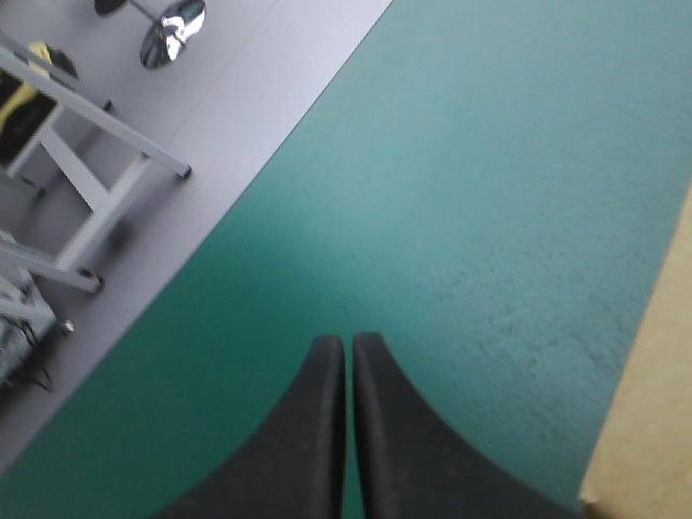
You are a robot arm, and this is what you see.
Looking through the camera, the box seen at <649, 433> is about 30.8cm away.
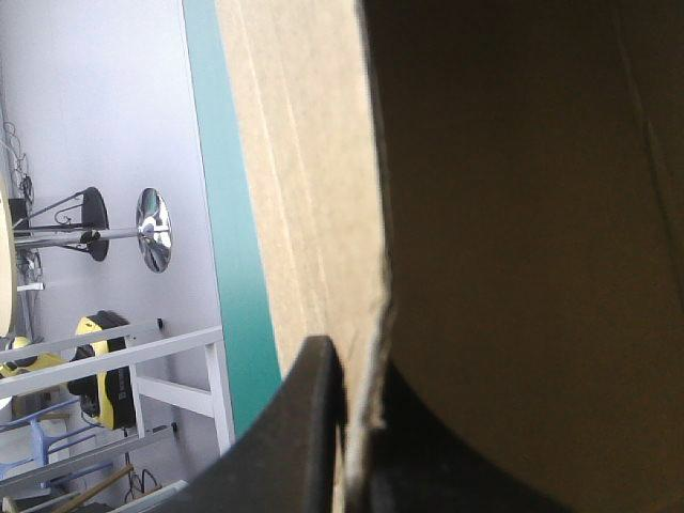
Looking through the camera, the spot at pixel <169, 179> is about 275.7cm away.
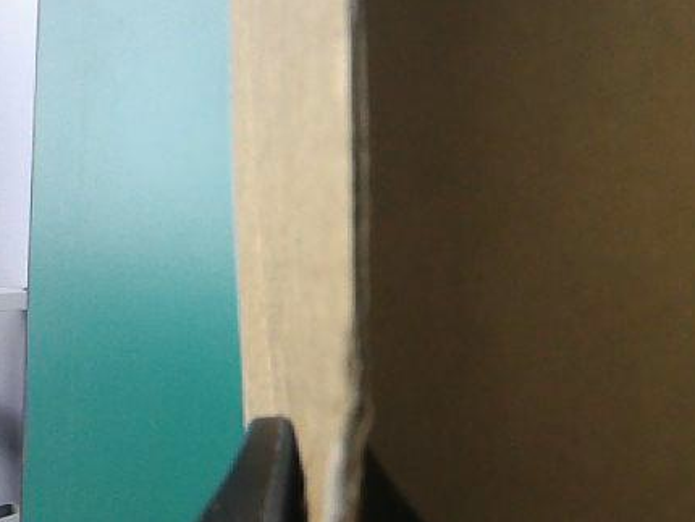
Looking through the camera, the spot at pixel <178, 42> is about 41.7cm away.
